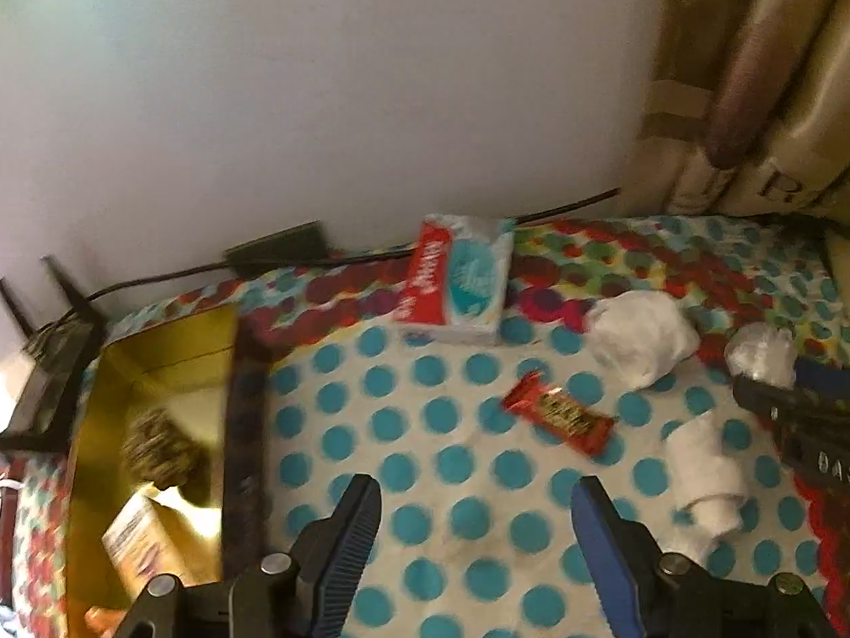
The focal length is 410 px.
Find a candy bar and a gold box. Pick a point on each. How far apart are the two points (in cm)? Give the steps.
Candy bar: at (559, 416), depth ≈ 23.0 cm
Gold box: at (165, 365), depth ≈ 27.6 cm
Offset in the image plane ≈ 30.9 cm
Depth offset = 27.6 − 23.0 = 4.6 cm
Total distance = √(offset in the image plane² + depth offset²) = √(30.9² + 4.6²) = 31.2 cm
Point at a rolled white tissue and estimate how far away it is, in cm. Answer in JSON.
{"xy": [707, 473], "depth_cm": 18.7}
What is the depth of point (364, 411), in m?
0.258
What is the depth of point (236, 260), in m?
0.323
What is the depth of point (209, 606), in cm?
6.2
